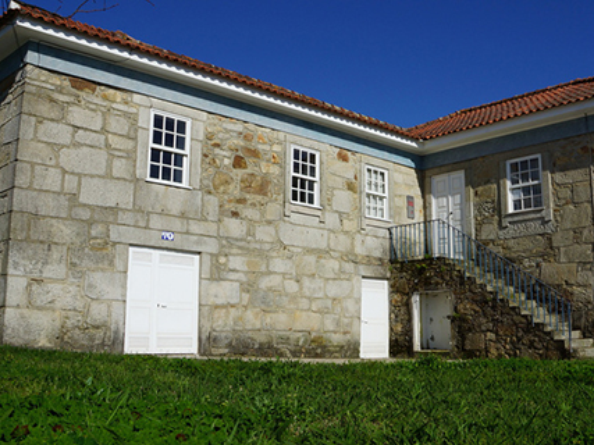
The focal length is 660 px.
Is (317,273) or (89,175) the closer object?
(89,175)

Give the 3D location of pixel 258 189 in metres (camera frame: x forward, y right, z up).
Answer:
(12.20, -0.70, 0.60)

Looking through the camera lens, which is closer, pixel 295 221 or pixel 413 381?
pixel 413 381

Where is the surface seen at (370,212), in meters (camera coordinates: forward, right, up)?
(14.10, 1.59, 0.22)

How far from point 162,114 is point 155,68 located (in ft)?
2.46

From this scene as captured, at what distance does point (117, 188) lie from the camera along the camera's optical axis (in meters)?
10.6

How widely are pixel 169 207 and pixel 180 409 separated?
25.4ft

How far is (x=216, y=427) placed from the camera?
331 cm

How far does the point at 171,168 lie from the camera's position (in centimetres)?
1127

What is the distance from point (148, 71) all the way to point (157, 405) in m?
8.38

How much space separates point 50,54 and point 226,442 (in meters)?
8.71

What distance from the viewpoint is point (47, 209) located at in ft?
32.6

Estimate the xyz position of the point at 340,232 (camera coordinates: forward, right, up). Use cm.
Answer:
(1332, 88, -21)

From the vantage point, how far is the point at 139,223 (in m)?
10.8

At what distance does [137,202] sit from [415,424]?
25.9 ft

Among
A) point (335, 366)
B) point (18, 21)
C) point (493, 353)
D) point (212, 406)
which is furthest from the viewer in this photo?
point (493, 353)

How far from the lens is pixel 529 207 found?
13274 mm

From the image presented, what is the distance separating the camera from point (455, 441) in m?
3.24

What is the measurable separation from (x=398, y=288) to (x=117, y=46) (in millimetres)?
7311

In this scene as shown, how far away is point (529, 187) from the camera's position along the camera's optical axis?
13343 mm

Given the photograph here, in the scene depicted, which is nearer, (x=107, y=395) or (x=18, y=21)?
(x=107, y=395)

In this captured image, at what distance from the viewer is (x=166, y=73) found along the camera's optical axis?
1119 centimetres

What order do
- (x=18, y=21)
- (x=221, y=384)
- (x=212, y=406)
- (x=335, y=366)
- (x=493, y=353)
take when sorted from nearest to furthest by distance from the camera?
(x=212, y=406) → (x=221, y=384) → (x=335, y=366) → (x=18, y=21) → (x=493, y=353)
